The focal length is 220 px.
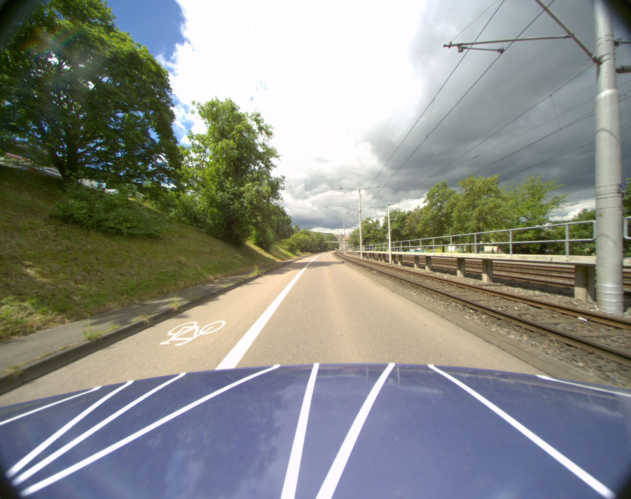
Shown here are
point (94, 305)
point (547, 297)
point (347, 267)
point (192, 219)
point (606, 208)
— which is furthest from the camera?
point (192, 219)

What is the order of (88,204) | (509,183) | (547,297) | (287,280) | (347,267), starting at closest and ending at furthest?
1. (547,297)
2. (88,204)
3. (287,280)
4. (347,267)
5. (509,183)

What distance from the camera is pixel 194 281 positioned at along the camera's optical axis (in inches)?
390

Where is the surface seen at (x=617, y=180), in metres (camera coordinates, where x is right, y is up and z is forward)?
(6.29, 1.44, 4.61)

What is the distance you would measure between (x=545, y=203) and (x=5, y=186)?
167ft

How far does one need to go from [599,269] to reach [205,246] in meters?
18.1

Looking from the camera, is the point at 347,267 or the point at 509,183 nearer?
the point at 347,267

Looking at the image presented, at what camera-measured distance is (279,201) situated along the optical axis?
2251cm

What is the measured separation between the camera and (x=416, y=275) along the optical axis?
12081 mm

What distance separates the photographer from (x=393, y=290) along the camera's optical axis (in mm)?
7909

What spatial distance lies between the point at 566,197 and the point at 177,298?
158ft

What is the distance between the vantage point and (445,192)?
3084 cm

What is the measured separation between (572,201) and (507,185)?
7.90 metres

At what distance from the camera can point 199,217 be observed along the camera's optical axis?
24448 mm

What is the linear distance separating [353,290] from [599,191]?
6844 mm

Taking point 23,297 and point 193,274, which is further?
point 193,274

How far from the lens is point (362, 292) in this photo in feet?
27.9

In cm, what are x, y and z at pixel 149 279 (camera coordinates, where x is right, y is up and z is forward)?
(-606, -111, 814)

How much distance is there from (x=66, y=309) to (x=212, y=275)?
6.44m

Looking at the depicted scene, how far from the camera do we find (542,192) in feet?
108

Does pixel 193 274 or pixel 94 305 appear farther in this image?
pixel 193 274

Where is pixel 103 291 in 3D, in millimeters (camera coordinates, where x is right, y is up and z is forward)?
(-6041, -1192, 6378)

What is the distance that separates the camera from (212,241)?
18701mm
